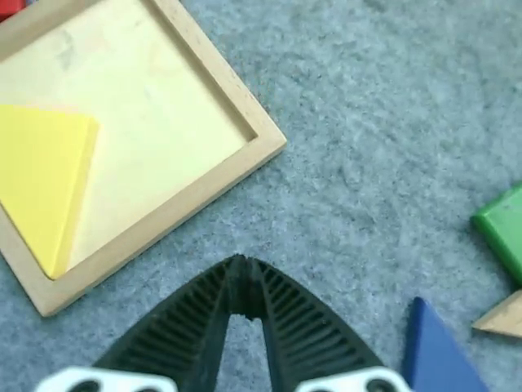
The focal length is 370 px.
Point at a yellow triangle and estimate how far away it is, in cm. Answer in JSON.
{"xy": [46, 144], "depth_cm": 15.7}
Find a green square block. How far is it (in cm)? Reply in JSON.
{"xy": [499, 220], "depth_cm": 15.5}
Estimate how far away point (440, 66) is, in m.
0.178
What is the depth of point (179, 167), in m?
0.163
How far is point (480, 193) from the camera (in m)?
0.167
